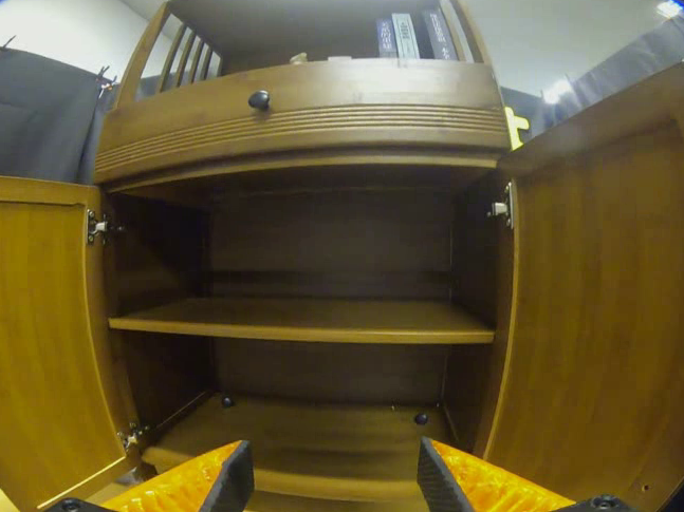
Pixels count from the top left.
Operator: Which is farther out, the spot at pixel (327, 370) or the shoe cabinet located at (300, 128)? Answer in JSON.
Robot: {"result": "spot at pixel (327, 370)"}
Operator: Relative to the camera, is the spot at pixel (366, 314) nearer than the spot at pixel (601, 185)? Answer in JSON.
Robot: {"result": false}
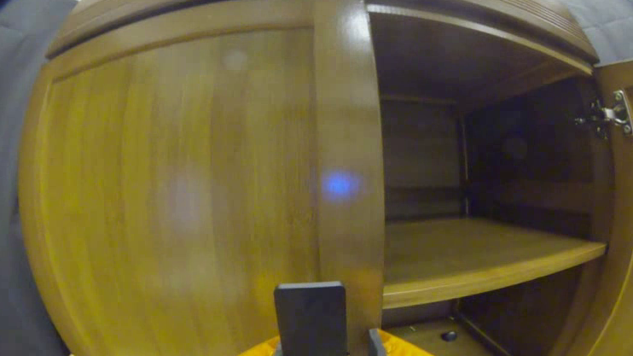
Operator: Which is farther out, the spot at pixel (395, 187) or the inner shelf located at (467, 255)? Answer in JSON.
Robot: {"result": "spot at pixel (395, 187)"}
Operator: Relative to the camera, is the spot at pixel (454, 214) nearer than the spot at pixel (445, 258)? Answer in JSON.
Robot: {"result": false}
